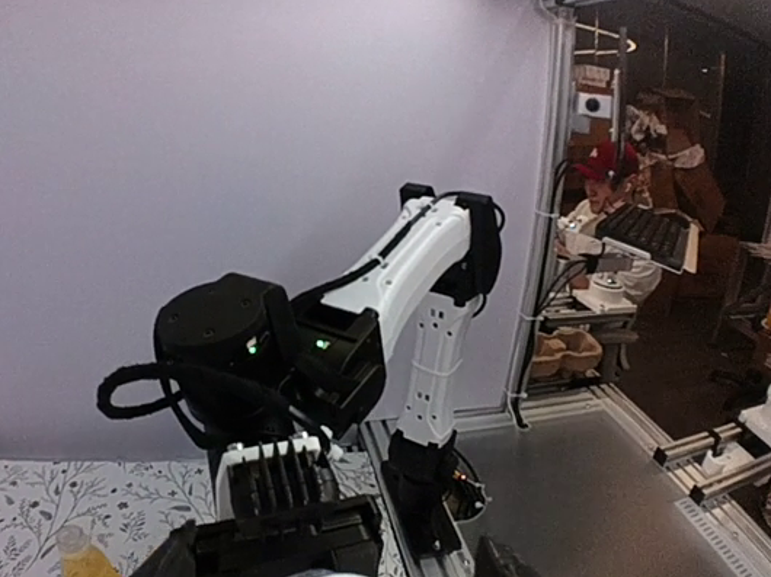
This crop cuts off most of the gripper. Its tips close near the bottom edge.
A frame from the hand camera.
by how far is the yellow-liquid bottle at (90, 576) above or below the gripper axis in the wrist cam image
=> Down 28.1 centimetres
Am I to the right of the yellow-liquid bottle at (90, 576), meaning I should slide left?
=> Yes
